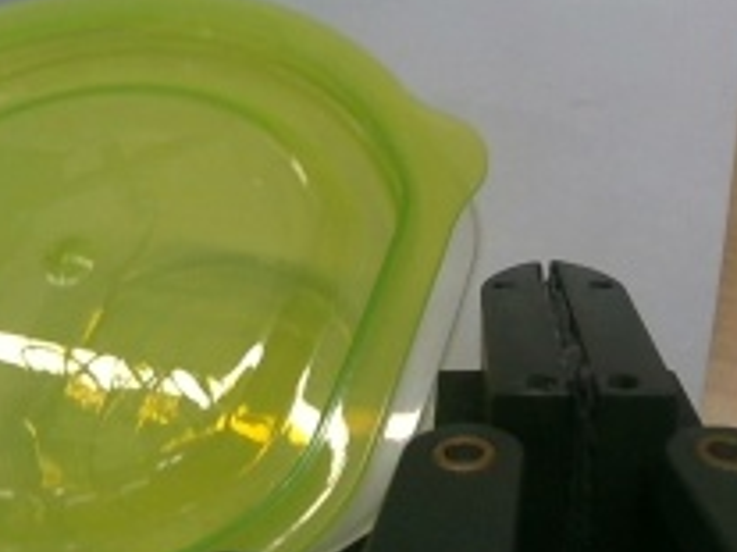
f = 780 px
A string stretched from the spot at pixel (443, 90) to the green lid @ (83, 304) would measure 4.0 in.
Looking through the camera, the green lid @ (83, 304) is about 6.9 in away.
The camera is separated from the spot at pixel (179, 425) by 6.1 in.
